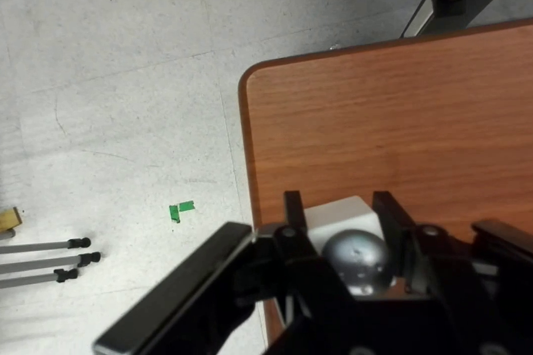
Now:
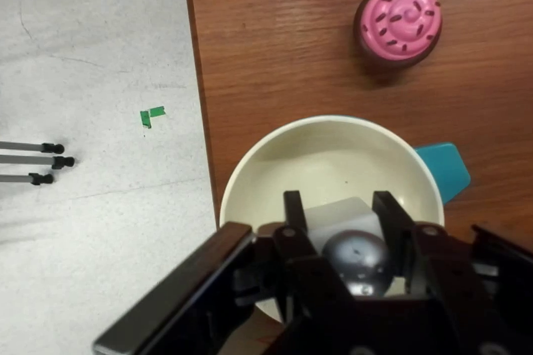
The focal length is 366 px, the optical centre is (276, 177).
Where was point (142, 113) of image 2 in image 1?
[171, 207]
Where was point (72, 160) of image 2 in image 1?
[98, 255]
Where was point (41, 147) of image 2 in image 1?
[67, 244]
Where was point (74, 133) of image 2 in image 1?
[102, 226]
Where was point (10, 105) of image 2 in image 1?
[40, 198]
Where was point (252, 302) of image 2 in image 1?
on the gripper
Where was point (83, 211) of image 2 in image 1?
[106, 307]
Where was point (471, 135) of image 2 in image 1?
out of view
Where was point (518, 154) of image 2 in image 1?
out of view
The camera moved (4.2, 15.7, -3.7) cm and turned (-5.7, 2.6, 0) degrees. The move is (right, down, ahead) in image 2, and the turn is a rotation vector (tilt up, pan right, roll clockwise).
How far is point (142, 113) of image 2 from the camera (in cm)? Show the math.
In image 1: (171, 207)
Lens distortion: small
With the camera's turn undone = (171, 207) rotated by (5.7, -2.6, 0) degrees = (153, 171)
Parallax in y = 171 − 113 = 58 px
Pixels from centre = 171 − 177 = -6 px
Depth = (focal length × move down − pixels from centre × move ahead) ÷ parallax = (366 × 15.7 − (-6) × (-3.7)) ÷ 58 = (5746.2 − 22.2) ÷ 58 = 5724 ÷ 58 = 98.7 cm
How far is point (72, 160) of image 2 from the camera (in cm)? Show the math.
In image 1: (98, 255)
Lens distortion: small
With the camera's turn undone = (98, 255) rotated by (5.7, -2.6, 0) degrees = (80, 219)
Parallax in y = 219 − 160 = 59 px
Pixels from centre = 219 − 177 = 42 px
Depth = (focal length × move down − pixels from centre × move ahead) ÷ parallax = (366 × 15.7 − 42 × (-3.7)) ÷ 59 = (5746.2 − (-155.4)) ÷ 59 = 5901.6 ÷ 59 = 100.0 cm
